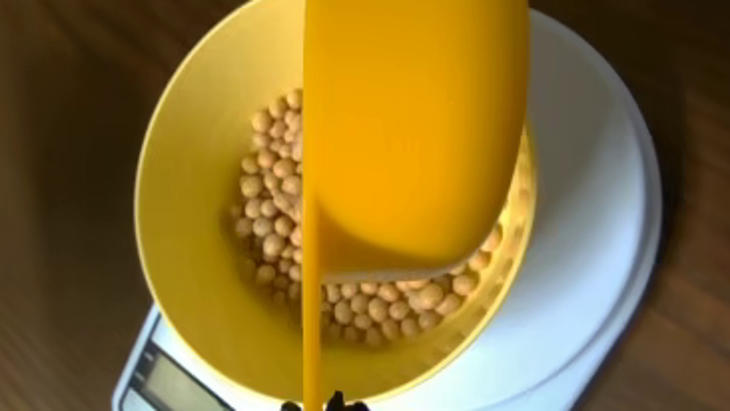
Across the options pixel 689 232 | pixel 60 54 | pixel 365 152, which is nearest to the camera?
pixel 365 152

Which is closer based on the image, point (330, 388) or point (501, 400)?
point (330, 388)

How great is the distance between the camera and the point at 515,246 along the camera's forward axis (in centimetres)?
15.8

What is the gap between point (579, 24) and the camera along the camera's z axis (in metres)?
0.246

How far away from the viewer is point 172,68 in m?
0.303

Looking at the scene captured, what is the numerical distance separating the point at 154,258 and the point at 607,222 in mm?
136

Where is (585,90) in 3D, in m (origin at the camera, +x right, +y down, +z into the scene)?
(0.065, -0.034, 0.203)

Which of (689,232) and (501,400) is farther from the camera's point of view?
(689,232)

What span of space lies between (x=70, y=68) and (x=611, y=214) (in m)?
0.268

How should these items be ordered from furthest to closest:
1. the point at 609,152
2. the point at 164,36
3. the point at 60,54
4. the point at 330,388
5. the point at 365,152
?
the point at 60,54 → the point at 164,36 → the point at 609,152 → the point at 330,388 → the point at 365,152

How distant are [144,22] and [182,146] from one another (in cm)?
13.5

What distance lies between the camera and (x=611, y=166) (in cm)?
19.7

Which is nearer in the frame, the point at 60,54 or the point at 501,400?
the point at 501,400

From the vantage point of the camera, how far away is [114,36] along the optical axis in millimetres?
317

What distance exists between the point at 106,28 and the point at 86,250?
11.3cm

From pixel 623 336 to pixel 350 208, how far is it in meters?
0.164

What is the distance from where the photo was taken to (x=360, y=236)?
9.6 cm

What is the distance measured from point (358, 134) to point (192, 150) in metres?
0.129

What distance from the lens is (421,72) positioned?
0.097m

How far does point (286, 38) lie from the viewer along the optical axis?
205 millimetres

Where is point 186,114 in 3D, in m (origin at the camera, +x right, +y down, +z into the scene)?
(-0.058, -0.029, 0.205)

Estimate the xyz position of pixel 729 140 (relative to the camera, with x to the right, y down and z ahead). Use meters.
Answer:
(0.118, -0.021, 0.225)

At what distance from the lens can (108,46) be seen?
0.318 meters
